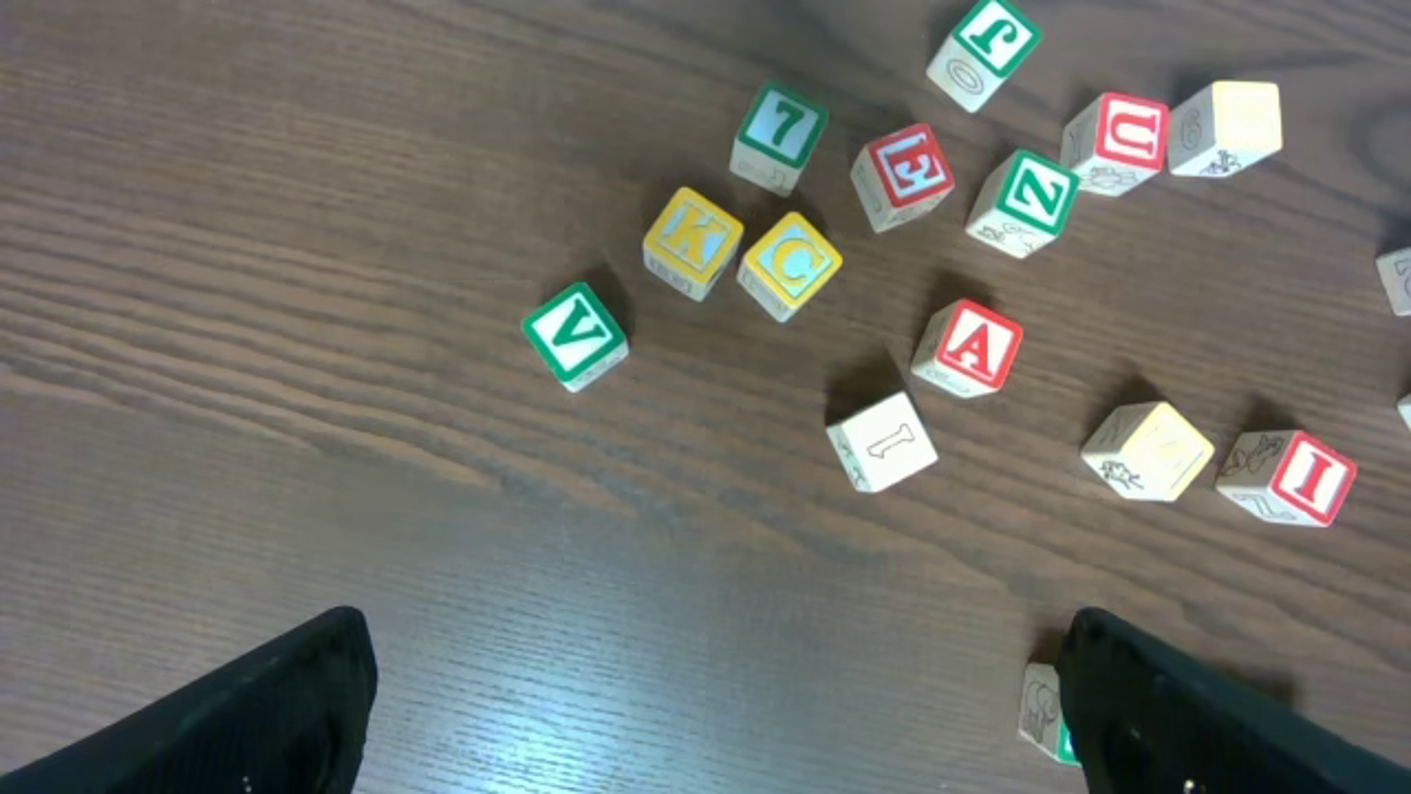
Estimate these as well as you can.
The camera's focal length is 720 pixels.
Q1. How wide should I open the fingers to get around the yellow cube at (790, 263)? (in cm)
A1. 3.7 cm.

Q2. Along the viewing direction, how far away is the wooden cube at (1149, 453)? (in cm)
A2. 28.5 cm.

